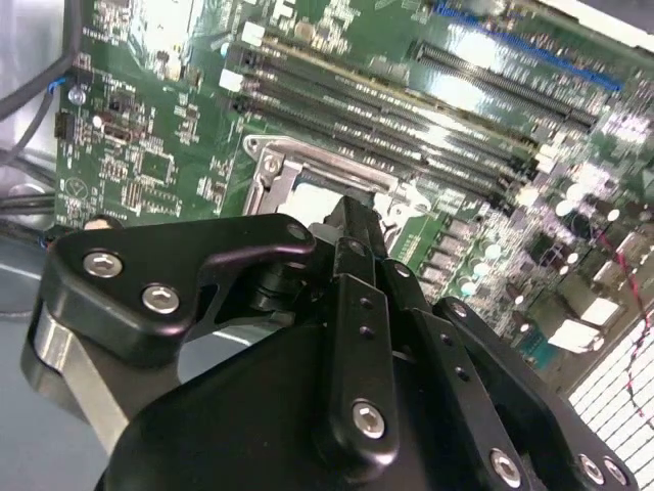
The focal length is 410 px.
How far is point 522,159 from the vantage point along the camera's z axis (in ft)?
0.66

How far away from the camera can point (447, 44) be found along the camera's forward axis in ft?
0.59

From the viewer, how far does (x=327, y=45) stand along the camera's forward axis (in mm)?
184

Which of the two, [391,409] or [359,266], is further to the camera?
[359,266]

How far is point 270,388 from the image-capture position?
69 mm

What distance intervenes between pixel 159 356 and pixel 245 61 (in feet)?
0.47

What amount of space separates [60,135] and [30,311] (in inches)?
3.78

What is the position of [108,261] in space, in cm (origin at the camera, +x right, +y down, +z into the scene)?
(-3.9, 0.3, 7.2)

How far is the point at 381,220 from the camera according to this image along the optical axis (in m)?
0.22

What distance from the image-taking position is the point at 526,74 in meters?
0.19

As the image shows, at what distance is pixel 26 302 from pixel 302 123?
0.18 metres

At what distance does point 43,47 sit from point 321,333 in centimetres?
21.7

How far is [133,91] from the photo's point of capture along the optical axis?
19.7 centimetres

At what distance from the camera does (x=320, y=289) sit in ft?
0.37

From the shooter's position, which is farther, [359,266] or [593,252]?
[593,252]

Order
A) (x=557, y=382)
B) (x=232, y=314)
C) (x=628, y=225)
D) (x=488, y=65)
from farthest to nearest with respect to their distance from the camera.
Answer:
(x=557, y=382), (x=628, y=225), (x=488, y=65), (x=232, y=314)

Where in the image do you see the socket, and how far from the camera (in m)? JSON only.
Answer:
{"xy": [308, 184], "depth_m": 0.208}

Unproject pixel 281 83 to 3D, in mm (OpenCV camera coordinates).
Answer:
(-21, -75, 189)
